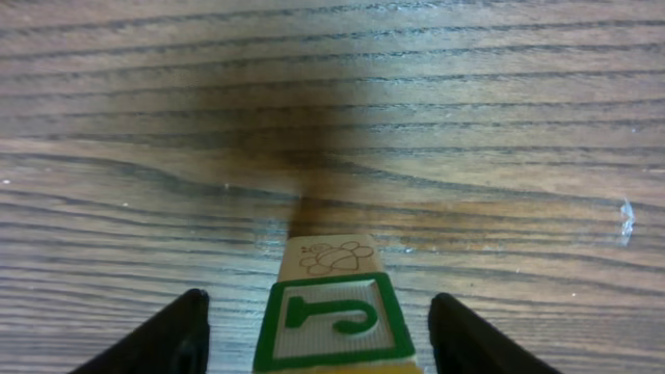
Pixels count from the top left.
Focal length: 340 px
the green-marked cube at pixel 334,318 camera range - 3 in
